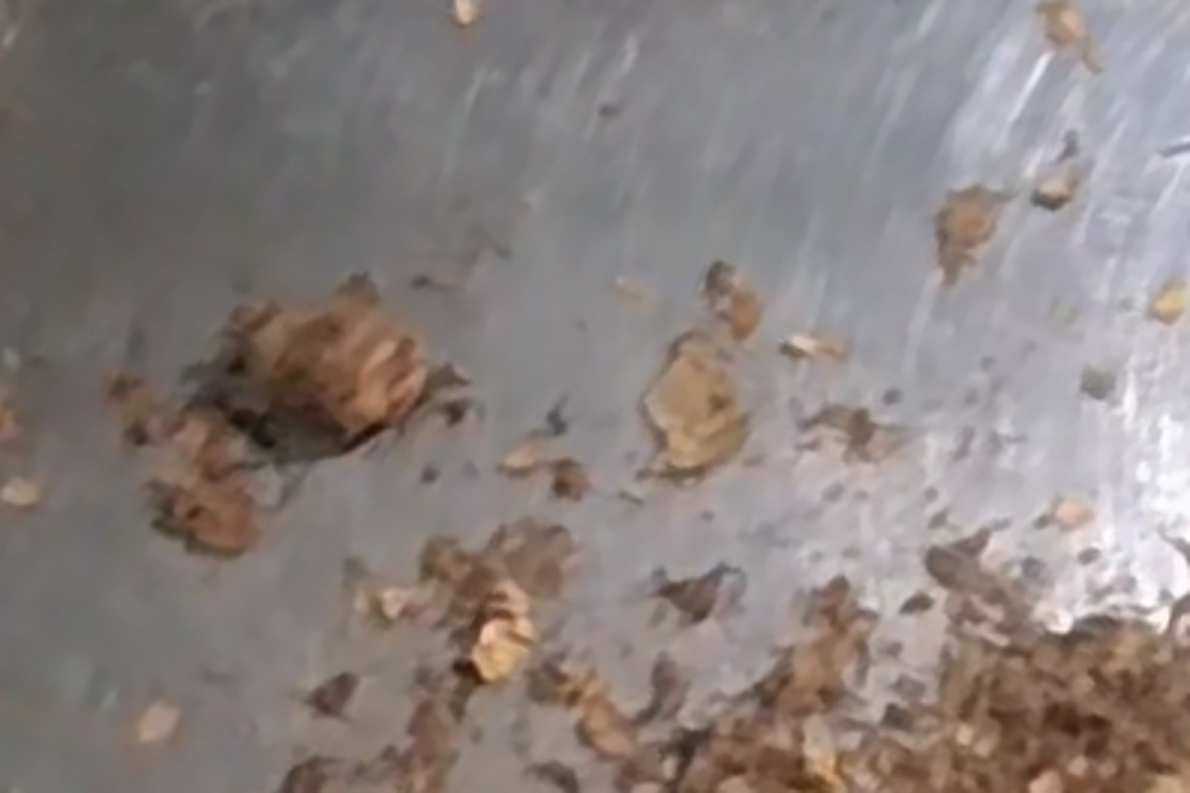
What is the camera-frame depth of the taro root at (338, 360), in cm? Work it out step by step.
Opposite edges: (217, 369), (433, 369)
True size across the line of sight ≈ 6.1 cm
Apparent size = 433 − 217 = 216 px
Focal length ≈ 1940 px
Depth = focal length × true size / apparent size = 1940 × 6.1 / 216 = 54.8 cm
